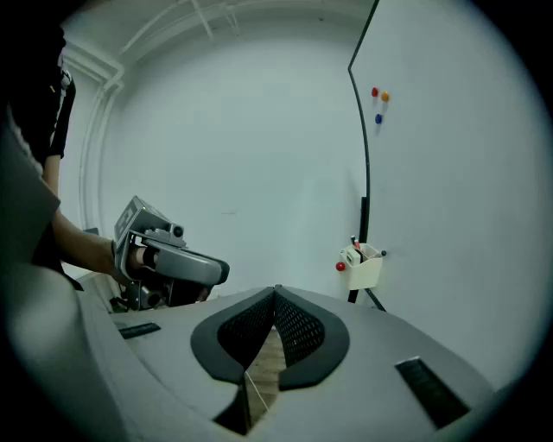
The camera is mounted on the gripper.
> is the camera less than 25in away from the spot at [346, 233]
no
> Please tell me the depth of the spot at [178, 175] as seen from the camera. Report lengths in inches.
about 34.5in
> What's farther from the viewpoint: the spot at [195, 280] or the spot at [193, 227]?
the spot at [193, 227]
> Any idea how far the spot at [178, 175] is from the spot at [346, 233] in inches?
about 54.2in
